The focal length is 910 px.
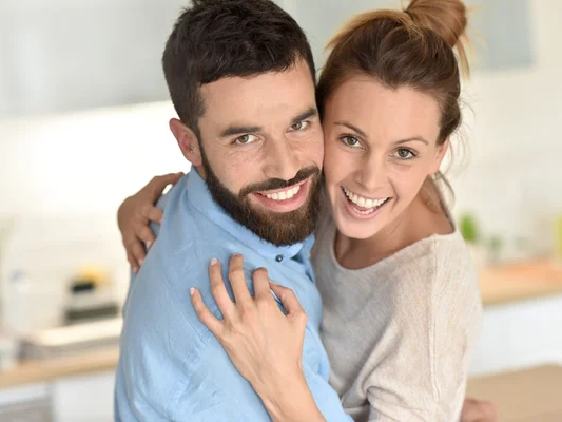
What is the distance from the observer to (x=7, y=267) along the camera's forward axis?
3.68 metres

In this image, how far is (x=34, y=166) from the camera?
3.64 meters

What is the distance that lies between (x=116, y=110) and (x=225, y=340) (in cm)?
241

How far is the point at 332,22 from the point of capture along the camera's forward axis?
3601 millimetres

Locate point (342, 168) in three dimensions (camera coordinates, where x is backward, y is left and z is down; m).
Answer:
(-1.70, -0.11, -0.08)

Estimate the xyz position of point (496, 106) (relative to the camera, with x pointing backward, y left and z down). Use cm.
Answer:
(-428, -101, -49)

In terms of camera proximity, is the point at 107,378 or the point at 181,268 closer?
the point at 181,268

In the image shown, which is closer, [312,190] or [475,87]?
[312,190]

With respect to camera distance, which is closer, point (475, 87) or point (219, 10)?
point (219, 10)

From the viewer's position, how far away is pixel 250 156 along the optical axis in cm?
148

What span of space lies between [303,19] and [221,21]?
211 cm

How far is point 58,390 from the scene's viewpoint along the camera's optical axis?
3.11m

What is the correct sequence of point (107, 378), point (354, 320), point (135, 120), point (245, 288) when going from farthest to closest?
1. point (135, 120)
2. point (107, 378)
3. point (354, 320)
4. point (245, 288)

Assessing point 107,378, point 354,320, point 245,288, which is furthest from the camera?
point 107,378

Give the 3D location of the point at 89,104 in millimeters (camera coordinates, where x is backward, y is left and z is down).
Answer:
(-3398, 718, -397)

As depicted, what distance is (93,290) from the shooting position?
140 inches

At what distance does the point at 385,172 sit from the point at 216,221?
0.34 metres

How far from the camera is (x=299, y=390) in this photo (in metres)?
1.46

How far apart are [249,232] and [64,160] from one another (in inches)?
90.3

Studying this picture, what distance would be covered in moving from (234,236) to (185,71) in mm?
290

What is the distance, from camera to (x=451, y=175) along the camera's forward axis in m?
4.13

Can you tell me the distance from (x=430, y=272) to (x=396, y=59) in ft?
1.27

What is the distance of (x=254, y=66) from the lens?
1436mm
